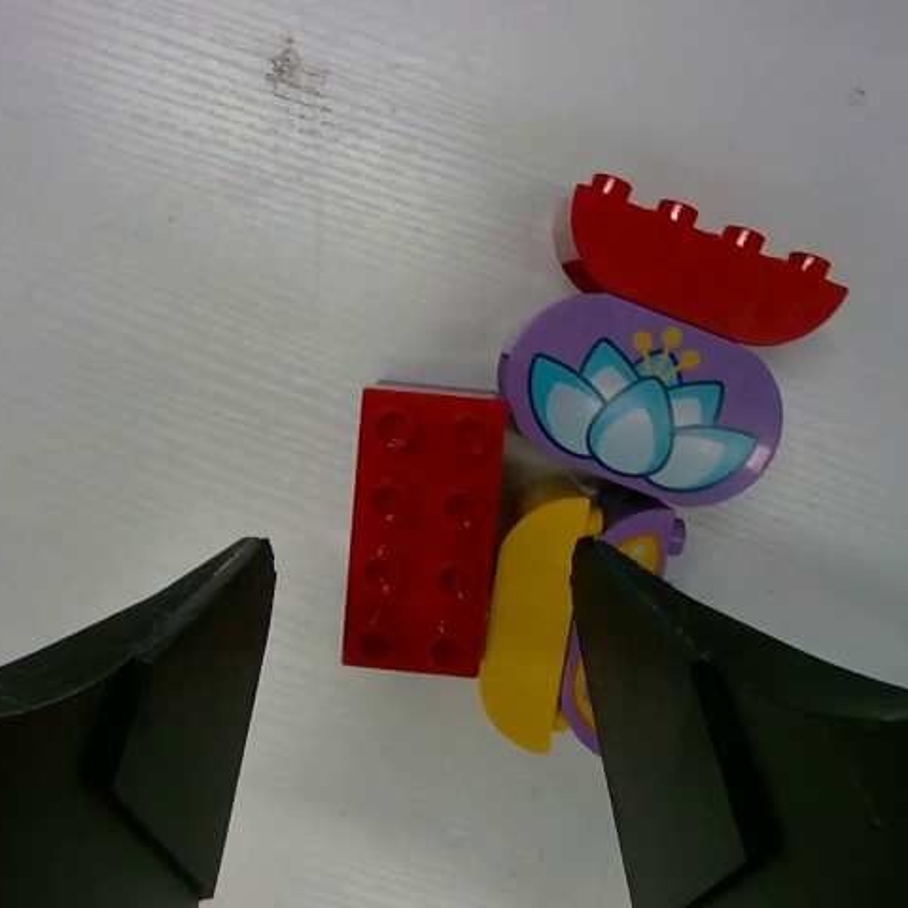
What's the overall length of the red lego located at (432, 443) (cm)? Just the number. 6.3
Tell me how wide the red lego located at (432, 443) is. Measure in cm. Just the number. 3.1
